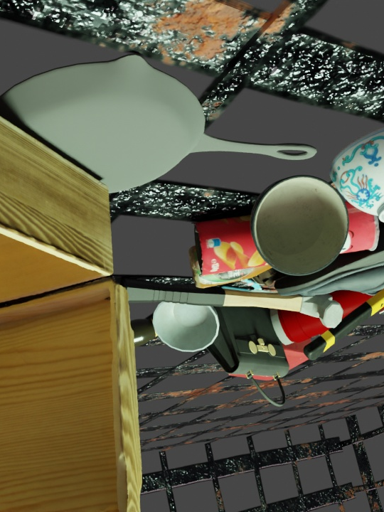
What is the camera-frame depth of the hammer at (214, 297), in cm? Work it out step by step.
Opposite edges: (117, 282), (342, 312)
Real size parallel to the image plane ≈ 34.1 cm
Apparent size = √((342 - 117)² + (312 - 282)²) = 227 px
Focal length ≈ 650 px
Depth = focal length · real size / apparent size = 650 · 34.1 / 227 = 97.6 cm
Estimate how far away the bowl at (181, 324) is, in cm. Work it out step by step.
Opposite edges: (152, 326), (219, 326)
Real size parallel to the image plane ≈ 10.7 cm
Apparent size = 219 - 152 = 67 px
Depth = focal length · real size / apparent size = 650 · 10.7 / 67 = 103.8 cm
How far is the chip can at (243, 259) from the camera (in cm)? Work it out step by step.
Opposite edges: (196, 254), (378, 230)
Real size parallel to the image plane ≈ 23.6 cm
Apparent size = √((378 - 196)² + (254 - 230)²) = 184 px
Depth = focal length · real size / apparent size = 650 · 23.6 / 184 = 83.4 cm
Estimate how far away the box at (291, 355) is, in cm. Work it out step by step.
Opposite edges: (236, 376), (310, 339)
Real size parallel to the image plane ≈ 17.4 cm
Apparent size = √((310 - 236)² + (376 - 339)²) = 83 px
Depth = focal length · real size / apparent size = 650 · 17.4 / 83 = 136.3 cm
